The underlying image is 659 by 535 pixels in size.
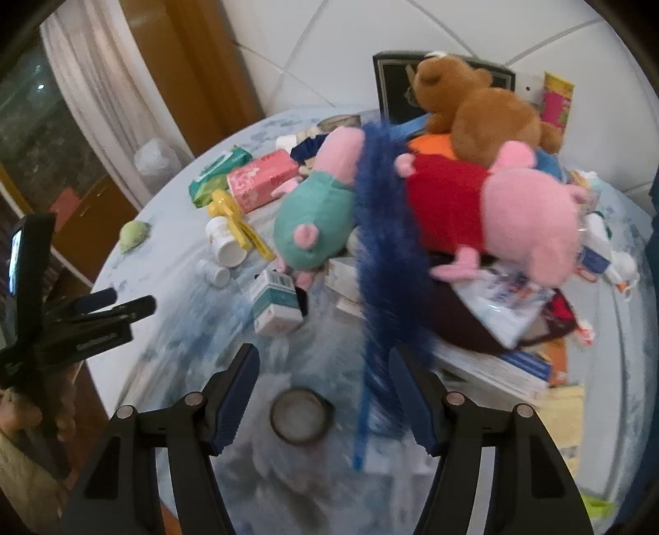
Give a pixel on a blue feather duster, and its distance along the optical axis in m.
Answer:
(383,247), 0.199 m

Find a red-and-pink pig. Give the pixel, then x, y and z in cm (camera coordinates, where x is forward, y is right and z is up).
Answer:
(515,214), at (13.7, 13.5, 4.7)

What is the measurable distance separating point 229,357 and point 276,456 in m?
0.120

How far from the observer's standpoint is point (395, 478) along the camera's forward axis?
156mm

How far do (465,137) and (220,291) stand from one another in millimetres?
352

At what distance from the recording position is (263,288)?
246 mm

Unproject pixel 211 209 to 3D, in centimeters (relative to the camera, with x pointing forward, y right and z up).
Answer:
(39.2, -19.2, 12.2)

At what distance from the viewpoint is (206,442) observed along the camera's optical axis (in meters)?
0.057

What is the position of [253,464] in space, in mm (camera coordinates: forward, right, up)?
(190, -68, -176)

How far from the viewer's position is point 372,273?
199 millimetres

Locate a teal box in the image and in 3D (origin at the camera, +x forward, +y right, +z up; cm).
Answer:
(274, 305), at (23.2, -4.6, -2.2)

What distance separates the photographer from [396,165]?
216 millimetres

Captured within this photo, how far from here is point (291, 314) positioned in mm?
240

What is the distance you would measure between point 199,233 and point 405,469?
44.0 cm

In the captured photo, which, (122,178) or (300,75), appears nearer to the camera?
(300,75)

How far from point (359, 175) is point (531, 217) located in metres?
0.161

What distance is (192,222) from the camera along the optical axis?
0.424 meters

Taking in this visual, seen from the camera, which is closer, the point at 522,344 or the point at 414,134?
the point at 522,344

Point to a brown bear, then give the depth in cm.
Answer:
(482, 111), 18.5 cm

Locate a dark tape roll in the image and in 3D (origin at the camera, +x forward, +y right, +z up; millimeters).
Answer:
(301, 416), at (201, -20, -119)

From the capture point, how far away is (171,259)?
38.0 cm

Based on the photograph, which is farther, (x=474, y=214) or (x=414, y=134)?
(x=414, y=134)
